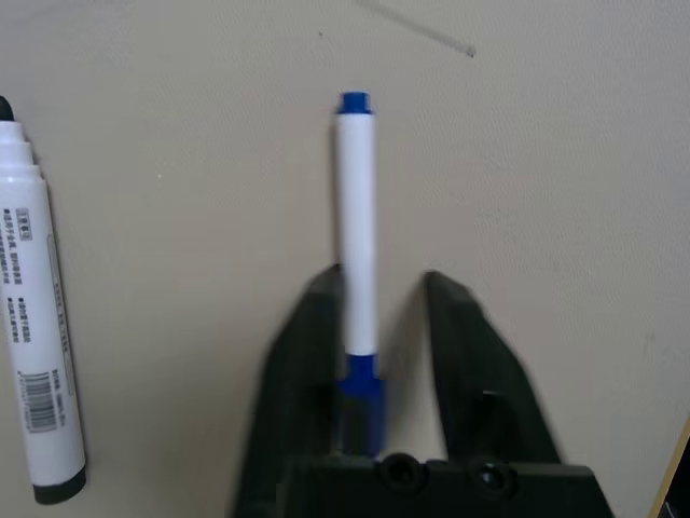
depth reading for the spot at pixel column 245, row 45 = 0.118 m
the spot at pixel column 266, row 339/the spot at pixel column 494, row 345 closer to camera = the spot at pixel column 494, row 345
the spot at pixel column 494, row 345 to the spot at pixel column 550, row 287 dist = 0.061 m
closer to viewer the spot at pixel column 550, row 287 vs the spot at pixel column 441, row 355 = the spot at pixel column 441, row 355
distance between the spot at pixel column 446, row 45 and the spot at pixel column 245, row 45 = 0.057 m
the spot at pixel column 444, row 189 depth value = 0.131 m
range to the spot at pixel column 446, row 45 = 0.121 m
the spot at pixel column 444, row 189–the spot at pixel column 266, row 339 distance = 0.075 m
